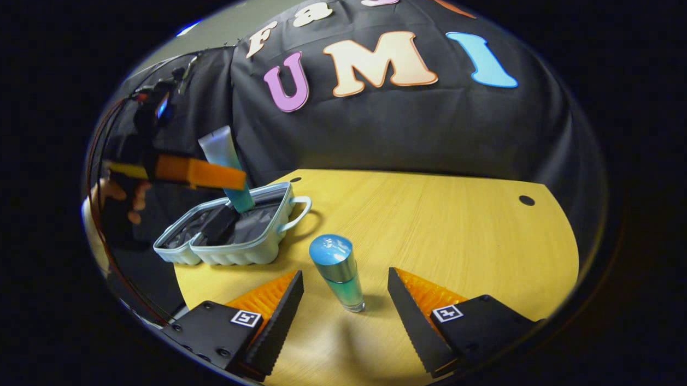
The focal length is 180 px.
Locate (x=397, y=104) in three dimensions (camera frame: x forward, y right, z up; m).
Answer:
(0.490, 0.175, 0.332)

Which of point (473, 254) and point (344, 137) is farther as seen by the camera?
point (344, 137)

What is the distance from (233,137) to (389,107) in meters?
1.072

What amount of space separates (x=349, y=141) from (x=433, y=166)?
1.096 ft

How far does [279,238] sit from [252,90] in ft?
3.214

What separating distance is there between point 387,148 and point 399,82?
28.1cm

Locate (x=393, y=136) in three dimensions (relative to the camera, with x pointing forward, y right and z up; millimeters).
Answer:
(560, 174, 224)

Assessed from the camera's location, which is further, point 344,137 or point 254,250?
point 344,137

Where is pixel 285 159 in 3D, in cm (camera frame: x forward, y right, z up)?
(92.3, -32.2, 21.3)

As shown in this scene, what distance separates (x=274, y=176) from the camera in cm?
104.9

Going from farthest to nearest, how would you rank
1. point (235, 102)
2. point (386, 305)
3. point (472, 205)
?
point (235, 102), point (472, 205), point (386, 305)

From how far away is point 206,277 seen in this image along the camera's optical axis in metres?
0.279

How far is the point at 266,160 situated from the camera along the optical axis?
1014 millimetres

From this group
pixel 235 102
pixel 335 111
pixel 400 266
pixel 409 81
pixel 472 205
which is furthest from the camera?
pixel 235 102

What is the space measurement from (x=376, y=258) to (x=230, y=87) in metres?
1.446

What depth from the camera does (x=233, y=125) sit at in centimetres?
100.1

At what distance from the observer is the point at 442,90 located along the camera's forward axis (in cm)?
38.4

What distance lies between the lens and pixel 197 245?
0.283 metres

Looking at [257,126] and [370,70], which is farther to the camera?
[257,126]

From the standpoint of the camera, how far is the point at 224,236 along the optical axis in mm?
390

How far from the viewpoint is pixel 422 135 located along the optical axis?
506 millimetres

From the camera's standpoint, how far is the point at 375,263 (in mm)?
275

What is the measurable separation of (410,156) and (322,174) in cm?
38.9
